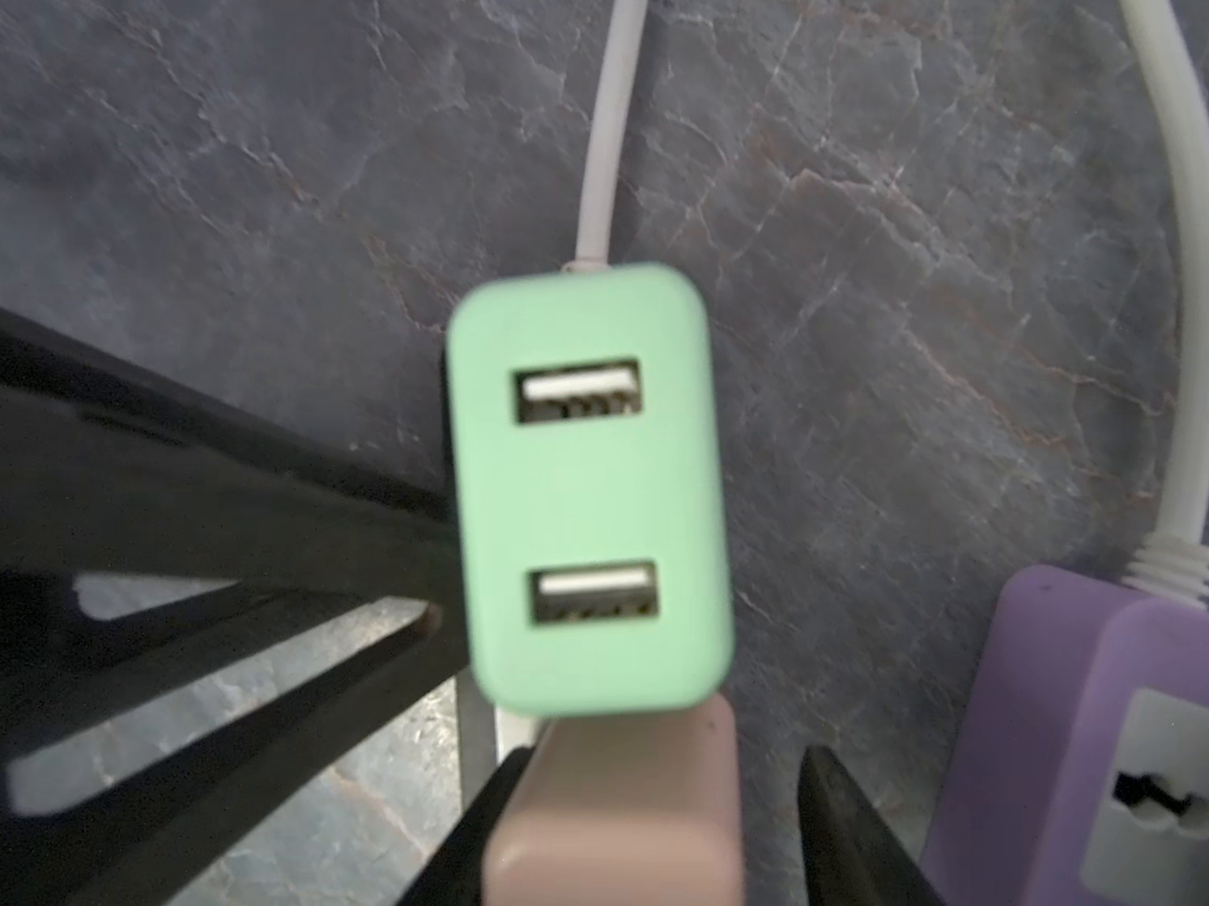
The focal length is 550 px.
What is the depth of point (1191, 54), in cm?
12.3
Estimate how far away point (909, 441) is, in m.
0.125
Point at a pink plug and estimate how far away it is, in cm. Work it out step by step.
Position in the image: (605, 859)
Edges: (493, 833), (741, 833)
Apparent size = 741 − 493 = 248 px
Real size ≈ 2.5 cm
Depth = focal length × real size / apparent size = 550 × 2.5 / 248 = 5.5 cm
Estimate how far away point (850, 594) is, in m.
0.126
